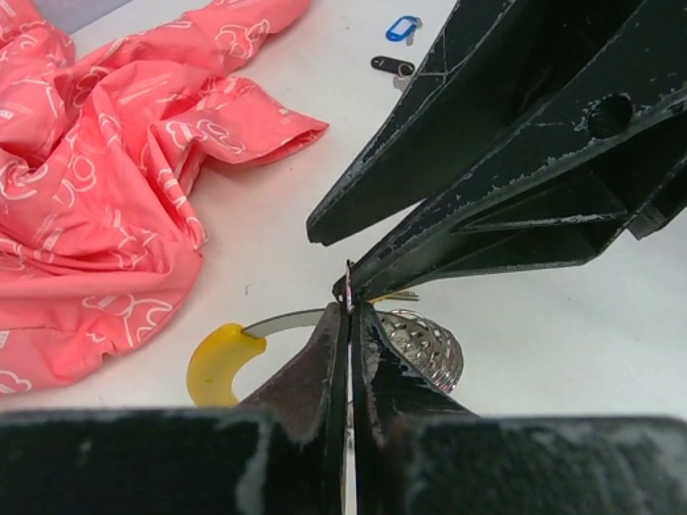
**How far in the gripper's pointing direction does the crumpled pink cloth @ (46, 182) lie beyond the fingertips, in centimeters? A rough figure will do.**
18

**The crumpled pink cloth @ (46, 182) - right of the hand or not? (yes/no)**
No

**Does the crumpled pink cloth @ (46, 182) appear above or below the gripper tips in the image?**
Above

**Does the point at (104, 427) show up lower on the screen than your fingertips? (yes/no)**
Yes

